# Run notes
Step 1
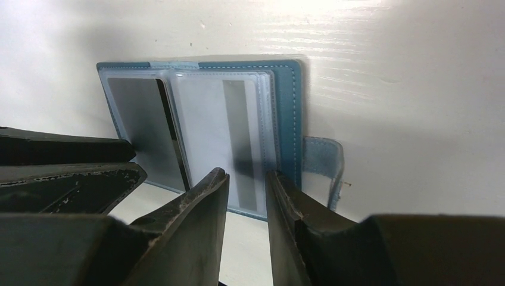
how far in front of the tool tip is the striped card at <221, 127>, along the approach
around 26 mm
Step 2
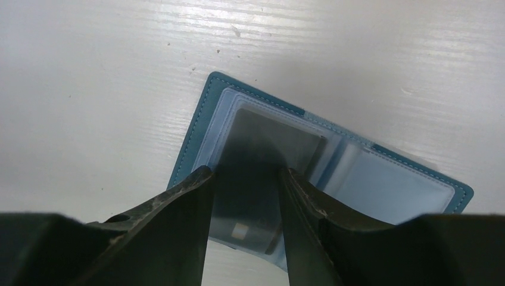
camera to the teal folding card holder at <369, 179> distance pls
around 156 mm
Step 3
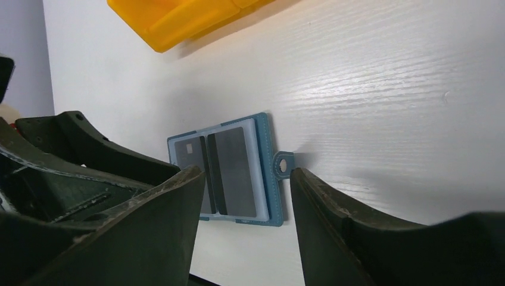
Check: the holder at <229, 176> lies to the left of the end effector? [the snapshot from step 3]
yep
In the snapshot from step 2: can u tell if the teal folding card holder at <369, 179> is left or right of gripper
right
